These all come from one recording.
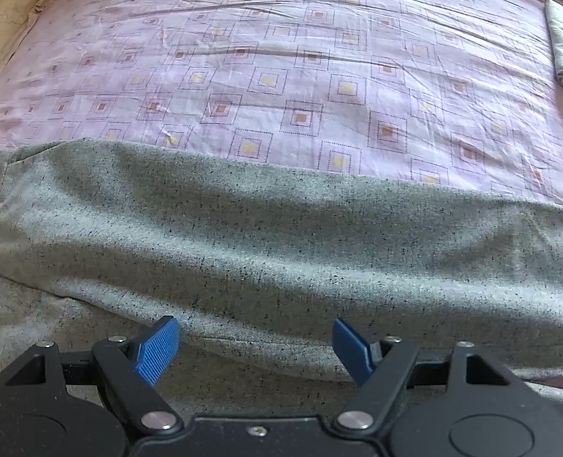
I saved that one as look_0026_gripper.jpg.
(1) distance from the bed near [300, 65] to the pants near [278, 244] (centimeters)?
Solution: 20cm.
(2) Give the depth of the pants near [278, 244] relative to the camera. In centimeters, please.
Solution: 26cm.
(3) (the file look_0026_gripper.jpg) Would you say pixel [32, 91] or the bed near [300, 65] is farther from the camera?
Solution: Pixel [32, 91].
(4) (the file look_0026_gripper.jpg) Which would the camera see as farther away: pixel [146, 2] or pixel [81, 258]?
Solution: Pixel [146, 2].
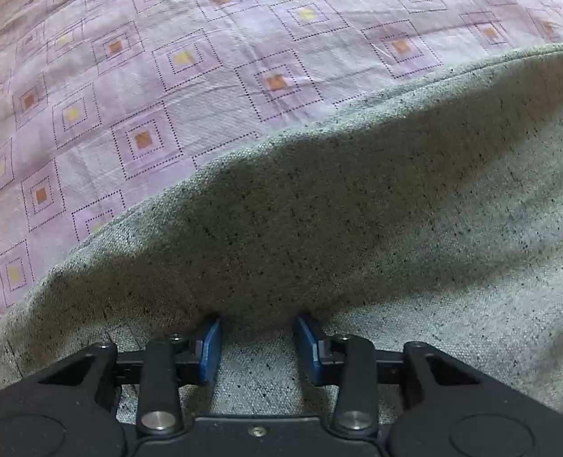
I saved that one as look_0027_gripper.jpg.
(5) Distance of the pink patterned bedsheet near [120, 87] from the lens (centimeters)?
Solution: 18cm.
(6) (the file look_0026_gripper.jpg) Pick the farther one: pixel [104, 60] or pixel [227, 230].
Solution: Pixel [104, 60].
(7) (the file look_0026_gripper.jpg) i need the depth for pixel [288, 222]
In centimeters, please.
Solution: 26cm.
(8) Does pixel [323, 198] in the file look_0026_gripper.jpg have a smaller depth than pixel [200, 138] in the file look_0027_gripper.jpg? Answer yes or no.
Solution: No.
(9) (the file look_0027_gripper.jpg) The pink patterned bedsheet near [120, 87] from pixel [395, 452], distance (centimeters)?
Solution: 23cm.
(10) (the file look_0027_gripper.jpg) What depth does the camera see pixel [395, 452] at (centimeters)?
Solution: 5cm.
